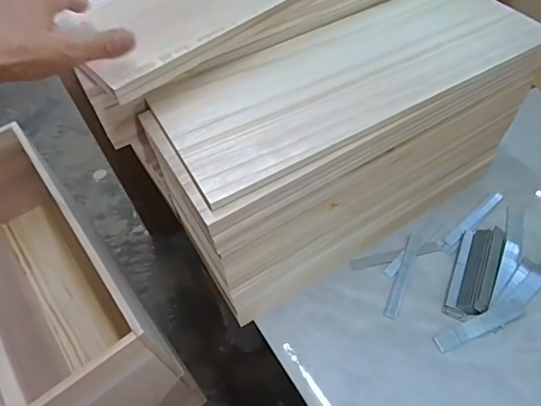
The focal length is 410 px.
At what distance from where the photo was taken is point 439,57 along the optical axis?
1.356 ft

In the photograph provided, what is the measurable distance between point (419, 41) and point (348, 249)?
243 mm

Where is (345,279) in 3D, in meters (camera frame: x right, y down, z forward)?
(0.092, 0.094, 0.508)

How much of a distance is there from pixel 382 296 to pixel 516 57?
29.2 cm

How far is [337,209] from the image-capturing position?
0.413 meters

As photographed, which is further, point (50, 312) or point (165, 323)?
point (165, 323)

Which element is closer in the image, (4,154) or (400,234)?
(400,234)

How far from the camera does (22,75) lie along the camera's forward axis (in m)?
0.308

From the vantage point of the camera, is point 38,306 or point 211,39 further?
point 38,306

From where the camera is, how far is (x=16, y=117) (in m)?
1.768

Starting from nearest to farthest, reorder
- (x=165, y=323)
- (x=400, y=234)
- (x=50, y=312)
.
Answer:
(x=400, y=234)
(x=50, y=312)
(x=165, y=323)

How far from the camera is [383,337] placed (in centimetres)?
46.3

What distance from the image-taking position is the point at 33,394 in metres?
0.392

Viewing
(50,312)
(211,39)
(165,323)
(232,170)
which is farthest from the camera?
(165,323)

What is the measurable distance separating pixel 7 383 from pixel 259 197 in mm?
290

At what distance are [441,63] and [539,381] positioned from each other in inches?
13.34

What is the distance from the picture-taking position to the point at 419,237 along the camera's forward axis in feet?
1.744

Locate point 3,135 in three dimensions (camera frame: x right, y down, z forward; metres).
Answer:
(-0.380, -0.096, 0.596)

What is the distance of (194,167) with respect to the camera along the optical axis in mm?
352

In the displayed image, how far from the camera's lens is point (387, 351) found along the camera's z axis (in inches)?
17.88

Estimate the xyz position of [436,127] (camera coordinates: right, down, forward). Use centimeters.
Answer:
(17.0, -7.7, 41.9)

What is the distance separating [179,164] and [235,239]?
8.2 cm

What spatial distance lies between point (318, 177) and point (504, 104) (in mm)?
258
